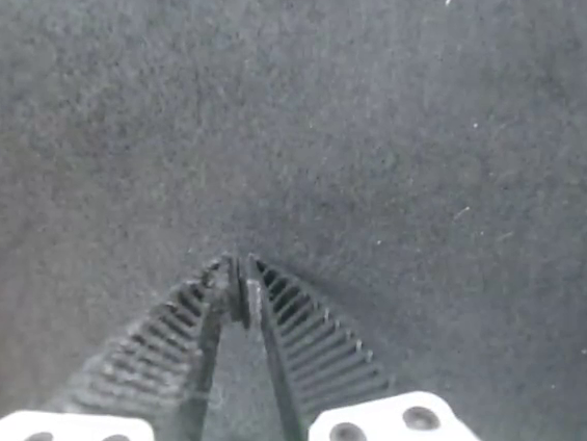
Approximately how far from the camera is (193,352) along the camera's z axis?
9.0cm

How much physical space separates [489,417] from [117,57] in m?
0.137

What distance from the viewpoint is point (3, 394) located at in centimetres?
13.0

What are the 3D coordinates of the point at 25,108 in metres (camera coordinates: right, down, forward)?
(-0.068, -0.028, 0.118)

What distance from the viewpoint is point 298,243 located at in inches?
4.92

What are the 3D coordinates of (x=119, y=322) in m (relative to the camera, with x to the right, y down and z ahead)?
(-0.047, 0.028, 0.128)

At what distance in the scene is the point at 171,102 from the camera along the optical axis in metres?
0.118

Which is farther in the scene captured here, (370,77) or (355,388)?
(370,77)

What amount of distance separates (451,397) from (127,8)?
13.2cm

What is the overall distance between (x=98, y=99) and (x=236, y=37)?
0.126ft

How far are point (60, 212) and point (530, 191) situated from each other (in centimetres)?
12.2

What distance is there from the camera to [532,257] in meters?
0.127

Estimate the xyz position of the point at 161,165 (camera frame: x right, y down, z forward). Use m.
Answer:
(-0.034, -0.014, 0.121)

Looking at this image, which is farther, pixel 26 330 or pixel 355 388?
pixel 26 330

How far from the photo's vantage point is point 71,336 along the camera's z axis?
12.8 cm

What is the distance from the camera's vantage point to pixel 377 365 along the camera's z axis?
88 millimetres

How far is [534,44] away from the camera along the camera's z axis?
0.118 metres

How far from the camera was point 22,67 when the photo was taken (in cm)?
11.6

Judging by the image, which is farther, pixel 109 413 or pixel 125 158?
pixel 125 158

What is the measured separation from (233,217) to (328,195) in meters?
0.026
